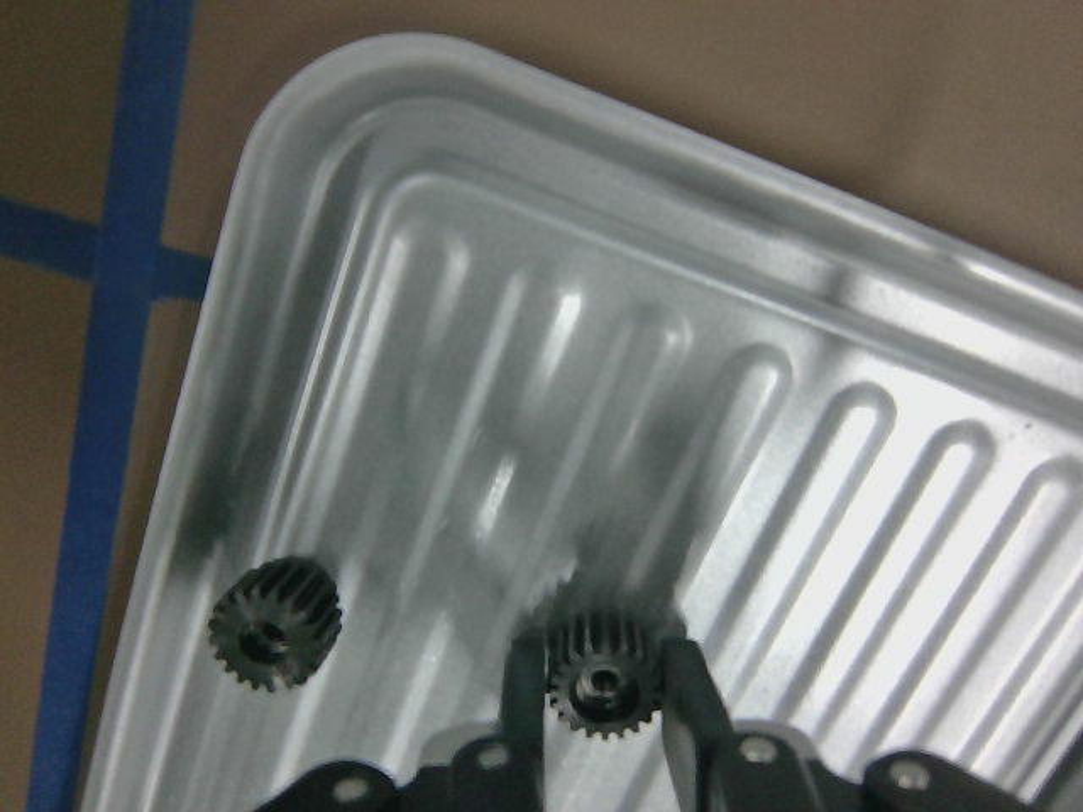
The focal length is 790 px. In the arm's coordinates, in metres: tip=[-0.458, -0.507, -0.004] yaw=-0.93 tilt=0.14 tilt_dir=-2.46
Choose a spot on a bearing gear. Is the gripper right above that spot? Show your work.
Bearing gear: at (276, 625)
Spot straight below the gripper: (602, 689)
Offset right in the picture ≈ -0.059 m
Offset up in the picture ≈ 0.025 m
Picture right, in the arm's axes = (cos(yaw), sin(yaw)) = (cos(-0.93), sin(-0.93)) = (0.598, -0.802)
Picture up, in the arm's axes = (-sin(yaw), cos(yaw)) = (0.802, 0.598)
Move = offset right × picture right + offset up × picture up = -0.059 × (0.598, -0.802) + 0.025 × (0.802, 0.598) = (-0.015, 0.062) m
Target = tip + move = (-0.458, -0.507) + (-0.015, 0.062) = (-0.473, -0.445) m
Length of the move = √((-0.015)² + 0.062²) = 0.064 m
Lined up (within 0.02 m)? 0.064 ≥ 0.02, so no
